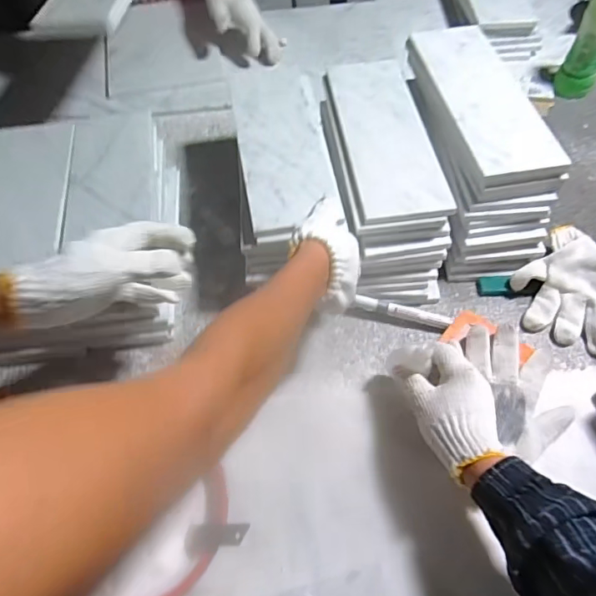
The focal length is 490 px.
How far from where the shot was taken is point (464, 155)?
583 millimetres

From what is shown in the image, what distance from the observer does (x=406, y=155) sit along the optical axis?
597mm

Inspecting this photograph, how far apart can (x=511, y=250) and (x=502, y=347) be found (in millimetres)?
168

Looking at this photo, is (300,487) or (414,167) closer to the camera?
(300,487)

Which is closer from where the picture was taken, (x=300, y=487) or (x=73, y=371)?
(x=300, y=487)

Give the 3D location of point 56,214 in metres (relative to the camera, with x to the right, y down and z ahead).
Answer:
(-0.284, -0.097, 0.589)

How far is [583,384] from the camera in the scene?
1.737 feet

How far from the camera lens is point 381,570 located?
42.9 centimetres

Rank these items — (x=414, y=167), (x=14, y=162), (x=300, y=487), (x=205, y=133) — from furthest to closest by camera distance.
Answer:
(x=205, y=133) → (x=14, y=162) → (x=414, y=167) → (x=300, y=487)

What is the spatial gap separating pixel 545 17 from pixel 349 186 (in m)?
0.713

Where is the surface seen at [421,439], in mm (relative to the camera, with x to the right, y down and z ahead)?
(129, 148, 497)

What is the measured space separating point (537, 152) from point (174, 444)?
53.2cm

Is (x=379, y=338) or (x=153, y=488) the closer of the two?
(x=153, y=488)

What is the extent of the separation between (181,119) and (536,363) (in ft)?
2.234

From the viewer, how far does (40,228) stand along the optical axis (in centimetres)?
57.7

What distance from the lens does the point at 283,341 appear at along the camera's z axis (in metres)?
0.318

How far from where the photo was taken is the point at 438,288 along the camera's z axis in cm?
61.5

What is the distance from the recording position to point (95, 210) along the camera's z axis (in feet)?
1.940

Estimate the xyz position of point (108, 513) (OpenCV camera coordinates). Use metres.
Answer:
(-0.075, 0.085, 0.188)

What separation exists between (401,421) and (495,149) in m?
0.327

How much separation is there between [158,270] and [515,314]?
1.392 feet

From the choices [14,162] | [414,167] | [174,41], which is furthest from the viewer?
[174,41]

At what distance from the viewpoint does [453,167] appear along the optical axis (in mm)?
622
